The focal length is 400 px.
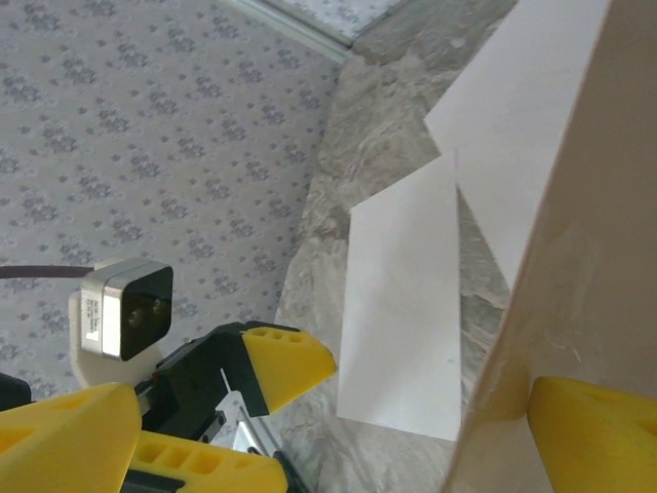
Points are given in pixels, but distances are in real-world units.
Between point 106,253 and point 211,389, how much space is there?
0.54 meters

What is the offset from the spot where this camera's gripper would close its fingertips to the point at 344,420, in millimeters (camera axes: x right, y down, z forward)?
(17, 183, 410)

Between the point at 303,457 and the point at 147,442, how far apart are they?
464mm

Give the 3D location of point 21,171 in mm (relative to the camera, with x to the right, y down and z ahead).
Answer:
(-482, -119, 619)

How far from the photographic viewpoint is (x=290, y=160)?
32.10 inches

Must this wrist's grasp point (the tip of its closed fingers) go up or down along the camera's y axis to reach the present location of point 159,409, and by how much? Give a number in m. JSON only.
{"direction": "down", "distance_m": 0.054}

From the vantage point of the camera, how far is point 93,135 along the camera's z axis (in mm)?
658

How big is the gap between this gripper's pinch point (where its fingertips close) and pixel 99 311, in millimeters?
143

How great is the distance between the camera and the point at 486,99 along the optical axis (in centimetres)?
42.0

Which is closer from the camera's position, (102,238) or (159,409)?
(159,409)

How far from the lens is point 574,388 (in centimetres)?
8.2

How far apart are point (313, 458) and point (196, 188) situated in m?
0.50

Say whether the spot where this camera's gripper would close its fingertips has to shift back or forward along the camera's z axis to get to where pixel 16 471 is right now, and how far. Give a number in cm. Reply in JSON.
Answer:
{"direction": "back", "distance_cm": 3.3}

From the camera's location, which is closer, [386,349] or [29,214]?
[386,349]

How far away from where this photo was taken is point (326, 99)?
83.8cm

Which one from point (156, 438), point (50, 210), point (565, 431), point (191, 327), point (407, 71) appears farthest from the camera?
point (191, 327)

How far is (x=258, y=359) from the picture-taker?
0.853 ft

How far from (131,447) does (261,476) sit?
7.2cm

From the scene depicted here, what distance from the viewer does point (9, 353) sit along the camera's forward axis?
63.5cm

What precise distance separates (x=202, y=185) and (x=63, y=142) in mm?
227

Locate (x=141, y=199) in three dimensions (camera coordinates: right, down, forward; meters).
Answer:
(-0.331, -0.083, 0.699)

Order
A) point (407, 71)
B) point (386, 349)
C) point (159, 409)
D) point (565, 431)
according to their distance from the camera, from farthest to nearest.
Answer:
point (407, 71) > point (386, 349) > point (159, 409) > point (565, 431)

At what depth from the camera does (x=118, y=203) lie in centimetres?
68.4

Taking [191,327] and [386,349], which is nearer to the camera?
[386,349]

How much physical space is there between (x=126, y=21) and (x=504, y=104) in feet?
2.05

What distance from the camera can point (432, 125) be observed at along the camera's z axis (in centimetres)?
49.0

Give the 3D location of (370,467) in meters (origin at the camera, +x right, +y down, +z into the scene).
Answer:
(0.044, 0.244, 0.440)
